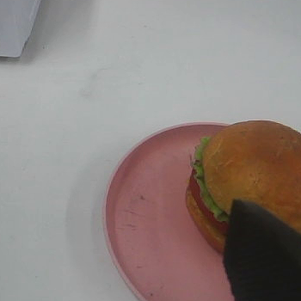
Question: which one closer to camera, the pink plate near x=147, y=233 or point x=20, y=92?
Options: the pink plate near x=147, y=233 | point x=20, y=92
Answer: the pink plate near x=147, y=233

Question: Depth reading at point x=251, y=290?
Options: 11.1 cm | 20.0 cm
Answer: 11.1 cm

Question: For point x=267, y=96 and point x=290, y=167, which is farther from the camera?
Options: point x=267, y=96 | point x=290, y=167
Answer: point x=267, y=96

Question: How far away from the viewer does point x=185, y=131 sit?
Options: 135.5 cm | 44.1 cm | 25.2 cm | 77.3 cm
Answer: 44.1 cm

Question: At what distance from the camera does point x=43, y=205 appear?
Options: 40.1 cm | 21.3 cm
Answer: 40.1 cm

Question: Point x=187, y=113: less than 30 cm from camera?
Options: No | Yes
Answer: No

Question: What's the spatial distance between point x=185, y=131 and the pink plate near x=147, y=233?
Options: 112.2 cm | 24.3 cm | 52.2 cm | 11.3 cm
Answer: 11.3 cm

